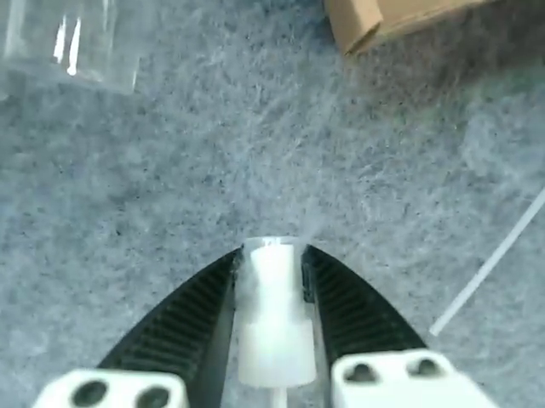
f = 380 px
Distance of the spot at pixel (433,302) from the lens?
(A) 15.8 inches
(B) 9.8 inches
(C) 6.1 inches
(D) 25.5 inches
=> C
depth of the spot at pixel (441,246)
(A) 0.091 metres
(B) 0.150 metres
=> B
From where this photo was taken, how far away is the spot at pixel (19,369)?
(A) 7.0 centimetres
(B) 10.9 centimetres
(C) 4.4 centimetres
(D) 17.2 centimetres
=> D
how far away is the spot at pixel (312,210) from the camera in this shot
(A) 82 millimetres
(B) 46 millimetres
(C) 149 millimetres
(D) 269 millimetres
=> C
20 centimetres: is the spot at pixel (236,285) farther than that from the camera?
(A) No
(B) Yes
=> A
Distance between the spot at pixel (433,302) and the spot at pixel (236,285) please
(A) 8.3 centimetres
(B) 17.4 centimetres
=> A
